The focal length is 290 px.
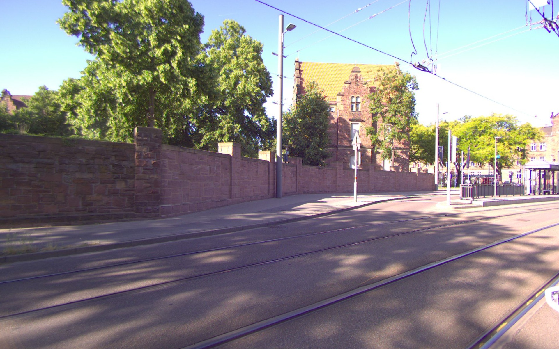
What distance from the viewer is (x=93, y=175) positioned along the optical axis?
8206mm

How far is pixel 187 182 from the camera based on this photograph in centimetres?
1032

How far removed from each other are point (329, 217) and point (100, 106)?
1485 cm

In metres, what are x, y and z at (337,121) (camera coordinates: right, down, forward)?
(8.38, -7.99, 43.43)

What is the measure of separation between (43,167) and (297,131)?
68.8 feet

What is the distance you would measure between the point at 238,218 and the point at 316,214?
354cm

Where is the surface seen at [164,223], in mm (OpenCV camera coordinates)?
(-3255, 1260, 7979)

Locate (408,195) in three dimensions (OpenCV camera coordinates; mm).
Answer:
(10299, 1432, 23321)

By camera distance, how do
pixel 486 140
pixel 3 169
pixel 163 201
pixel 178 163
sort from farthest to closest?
pixel 486 140
pixel 178 163
pixel 163 201
pixel 3 169

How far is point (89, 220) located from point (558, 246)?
11812mm

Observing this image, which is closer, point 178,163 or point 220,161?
point 178,163

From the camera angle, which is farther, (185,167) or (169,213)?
(185,167)

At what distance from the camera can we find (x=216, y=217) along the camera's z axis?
30.4 feet

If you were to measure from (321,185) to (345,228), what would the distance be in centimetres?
1469

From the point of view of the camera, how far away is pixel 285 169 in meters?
19.4

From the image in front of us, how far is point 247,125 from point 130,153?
2698 centimetres

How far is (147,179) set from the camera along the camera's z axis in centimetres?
890

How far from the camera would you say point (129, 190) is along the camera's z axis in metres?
8.68

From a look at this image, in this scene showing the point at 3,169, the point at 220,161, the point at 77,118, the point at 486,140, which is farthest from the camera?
the point at 486,140

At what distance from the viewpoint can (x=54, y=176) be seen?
773cm

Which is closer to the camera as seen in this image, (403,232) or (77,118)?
(403,232)

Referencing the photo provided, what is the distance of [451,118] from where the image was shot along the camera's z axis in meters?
60.4

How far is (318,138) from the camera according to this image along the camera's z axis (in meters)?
26.3
